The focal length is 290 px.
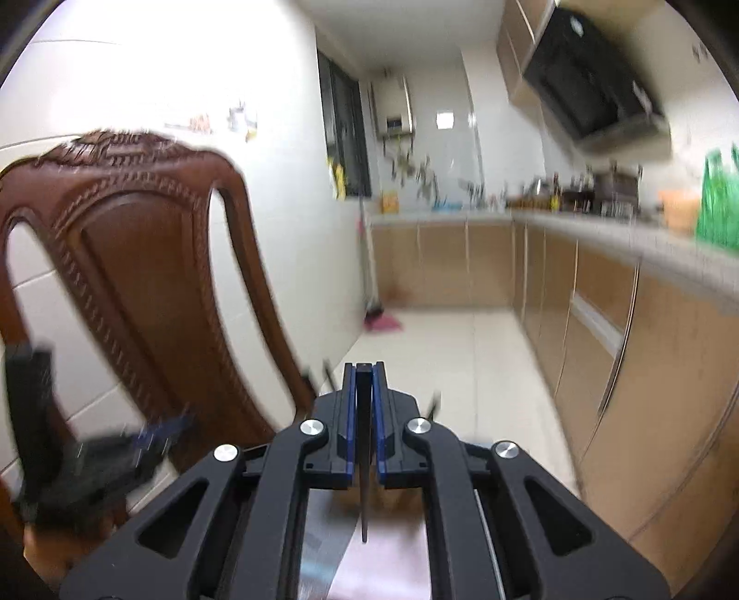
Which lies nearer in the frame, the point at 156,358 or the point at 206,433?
the point at 156,358

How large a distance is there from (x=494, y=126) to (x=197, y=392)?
250.4 centimetres

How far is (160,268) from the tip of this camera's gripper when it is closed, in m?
0.309

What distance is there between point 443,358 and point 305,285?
879mm

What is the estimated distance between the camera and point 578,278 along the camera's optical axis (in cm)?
80.3

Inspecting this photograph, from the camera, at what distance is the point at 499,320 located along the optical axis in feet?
6.430

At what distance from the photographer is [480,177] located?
2.201 metres

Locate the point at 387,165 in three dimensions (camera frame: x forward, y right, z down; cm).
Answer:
(253.2, 21.4, -129.3)

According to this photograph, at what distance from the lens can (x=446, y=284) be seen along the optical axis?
2.229 metres

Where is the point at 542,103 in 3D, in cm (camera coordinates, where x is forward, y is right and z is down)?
(148.3, 137.1, -152.5)

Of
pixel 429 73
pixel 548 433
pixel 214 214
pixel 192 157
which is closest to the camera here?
pixel 192 157

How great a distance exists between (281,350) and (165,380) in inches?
8.79

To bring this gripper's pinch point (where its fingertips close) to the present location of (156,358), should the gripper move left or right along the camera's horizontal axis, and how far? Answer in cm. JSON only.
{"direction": "left", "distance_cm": 24.4}

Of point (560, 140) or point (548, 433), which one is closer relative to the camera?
point (548, 433)

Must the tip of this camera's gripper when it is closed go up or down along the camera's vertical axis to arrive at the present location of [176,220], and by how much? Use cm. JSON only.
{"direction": "up", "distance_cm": 14.4}

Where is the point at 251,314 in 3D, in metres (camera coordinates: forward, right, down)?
(0.977, -0.413, 0.054)

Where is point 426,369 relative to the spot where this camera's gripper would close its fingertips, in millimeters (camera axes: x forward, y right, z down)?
(1381, 334, 344)

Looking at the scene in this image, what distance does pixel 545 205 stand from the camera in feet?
5.230

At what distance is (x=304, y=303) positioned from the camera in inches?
52.23

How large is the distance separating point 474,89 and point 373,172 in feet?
4.170

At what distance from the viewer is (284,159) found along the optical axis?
1144 mm

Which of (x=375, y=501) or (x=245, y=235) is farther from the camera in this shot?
(x=245, y=235)

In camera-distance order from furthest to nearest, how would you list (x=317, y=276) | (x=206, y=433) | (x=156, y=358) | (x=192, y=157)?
(x=317, y=276), (x=192, y=157), (x=206, y=433), (x=156, y=358)

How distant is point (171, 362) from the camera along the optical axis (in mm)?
278

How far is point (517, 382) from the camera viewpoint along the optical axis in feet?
4.049

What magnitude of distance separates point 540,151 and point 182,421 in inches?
101.58

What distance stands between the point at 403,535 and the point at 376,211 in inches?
97.85
